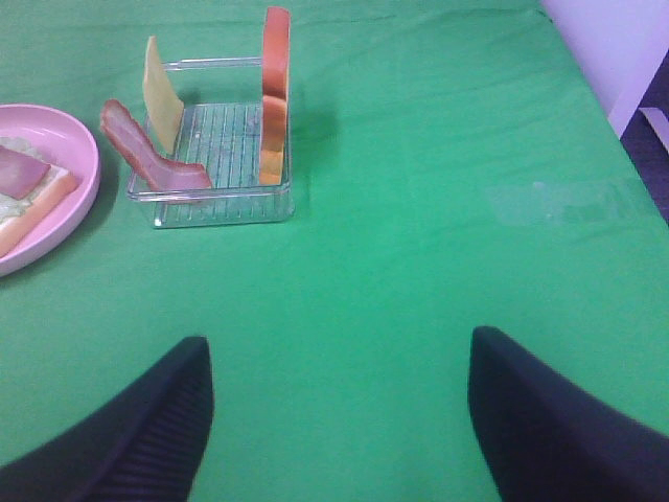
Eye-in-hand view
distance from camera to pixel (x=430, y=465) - 33.1 centimeters
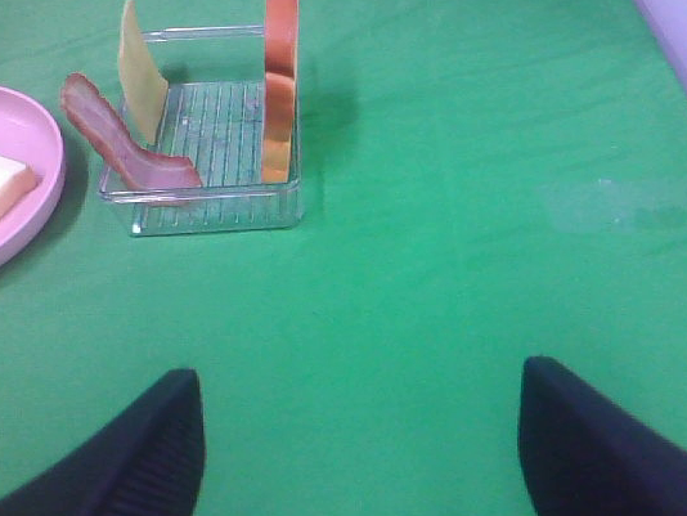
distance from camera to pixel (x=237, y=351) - 39.9 centimeters
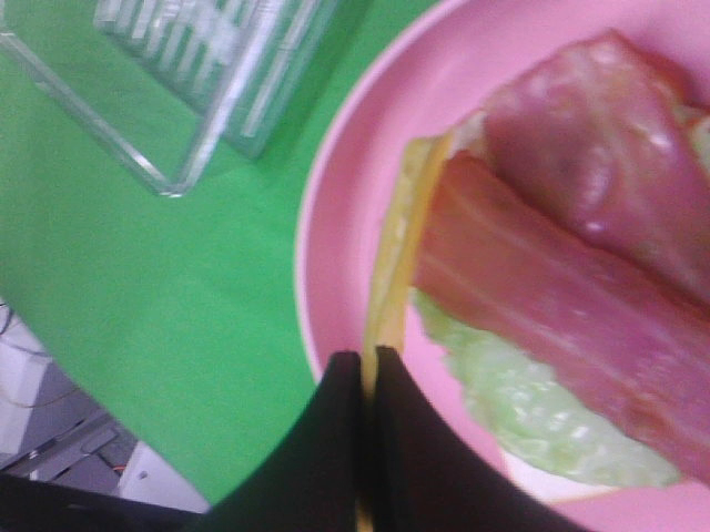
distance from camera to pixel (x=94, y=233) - 31.1 centimeters
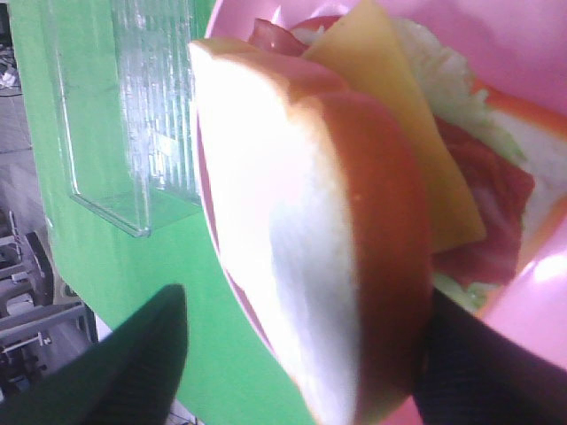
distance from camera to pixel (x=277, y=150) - 10.5 centimeters
